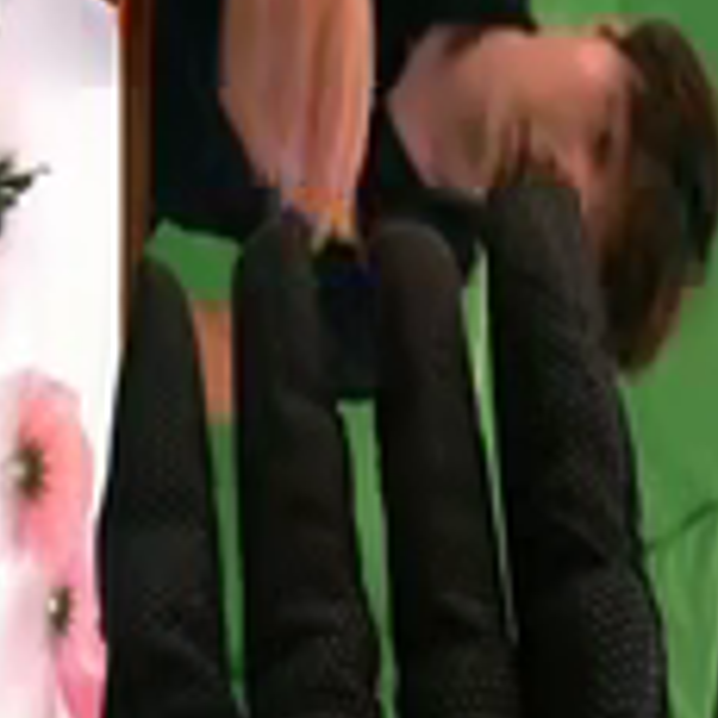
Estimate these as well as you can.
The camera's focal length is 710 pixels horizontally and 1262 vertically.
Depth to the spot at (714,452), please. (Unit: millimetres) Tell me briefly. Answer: Around 1484 millimeters.
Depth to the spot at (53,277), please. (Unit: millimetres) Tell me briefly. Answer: Around 356 millimeters.
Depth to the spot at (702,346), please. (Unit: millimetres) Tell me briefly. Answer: Around 1470 millimeters.
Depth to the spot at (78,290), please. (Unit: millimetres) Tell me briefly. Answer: Around 388 millimeters.
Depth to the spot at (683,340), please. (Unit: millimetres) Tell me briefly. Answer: Around 1472 millimeters.
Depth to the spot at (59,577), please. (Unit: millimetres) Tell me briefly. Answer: Around 367 millimeters.
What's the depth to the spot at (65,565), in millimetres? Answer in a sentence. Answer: It's roughly 367 millimeters from the lens.
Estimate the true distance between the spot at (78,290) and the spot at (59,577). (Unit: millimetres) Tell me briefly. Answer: 87 millimeters
